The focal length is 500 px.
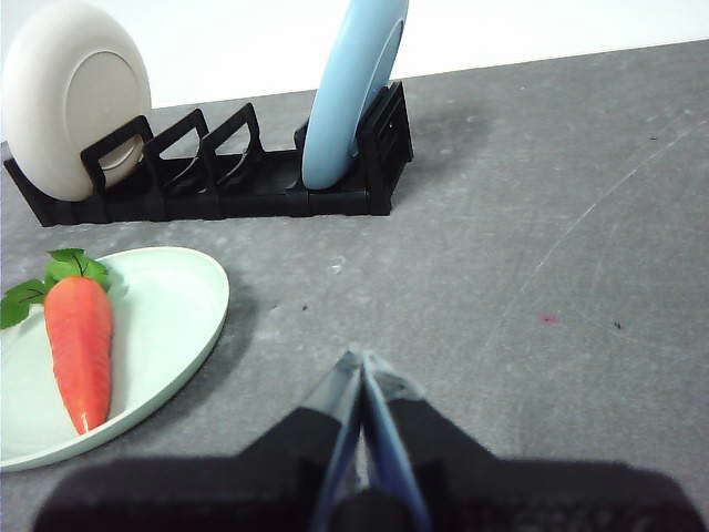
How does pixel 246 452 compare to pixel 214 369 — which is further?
pixel 214 369

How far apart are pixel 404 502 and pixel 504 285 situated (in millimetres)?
261

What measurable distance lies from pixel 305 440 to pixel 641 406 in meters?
0.212

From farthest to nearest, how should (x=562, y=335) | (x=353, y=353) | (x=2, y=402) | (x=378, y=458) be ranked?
(x=2, y=402) → (x=353, y=353) → (x=562, y=335) → (x=378, y=458)

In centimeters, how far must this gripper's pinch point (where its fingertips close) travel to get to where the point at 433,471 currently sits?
7.0

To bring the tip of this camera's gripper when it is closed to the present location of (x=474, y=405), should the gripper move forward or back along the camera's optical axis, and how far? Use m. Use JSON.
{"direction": "forward", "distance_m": 0.123}

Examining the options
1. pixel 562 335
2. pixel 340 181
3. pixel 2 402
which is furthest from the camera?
pixel 340 181

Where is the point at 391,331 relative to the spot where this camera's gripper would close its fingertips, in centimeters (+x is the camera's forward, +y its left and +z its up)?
(17.8, -1.8, -1.6)

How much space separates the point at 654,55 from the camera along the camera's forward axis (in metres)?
0.603

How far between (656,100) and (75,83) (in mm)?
557

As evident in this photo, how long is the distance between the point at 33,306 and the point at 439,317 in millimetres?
322

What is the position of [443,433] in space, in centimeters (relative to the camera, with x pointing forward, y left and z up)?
(8.7, -1.4, -2.9)

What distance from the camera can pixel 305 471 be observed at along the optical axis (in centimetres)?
6.1

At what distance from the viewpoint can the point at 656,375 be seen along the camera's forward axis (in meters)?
0.249

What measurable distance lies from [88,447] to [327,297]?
0.166 m

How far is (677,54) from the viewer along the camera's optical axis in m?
0.594

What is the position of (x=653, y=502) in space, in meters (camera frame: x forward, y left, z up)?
(0.053, -0.031, -0.025)

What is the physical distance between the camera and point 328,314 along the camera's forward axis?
0.339 meters

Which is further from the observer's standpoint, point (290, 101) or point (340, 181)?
point (290, 101)

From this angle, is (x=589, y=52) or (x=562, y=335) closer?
(x=562, y=335)

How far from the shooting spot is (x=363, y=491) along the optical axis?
15.1cm

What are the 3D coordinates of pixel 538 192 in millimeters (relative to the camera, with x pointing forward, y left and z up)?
(410, -144, 59)

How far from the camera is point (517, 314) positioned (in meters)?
0.302

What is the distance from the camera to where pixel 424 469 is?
69 mm

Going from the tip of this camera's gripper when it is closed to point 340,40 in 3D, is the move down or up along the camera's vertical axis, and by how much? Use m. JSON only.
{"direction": "up", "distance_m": 0.177}

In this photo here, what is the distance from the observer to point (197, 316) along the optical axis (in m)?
0.353

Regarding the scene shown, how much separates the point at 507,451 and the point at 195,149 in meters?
0.572
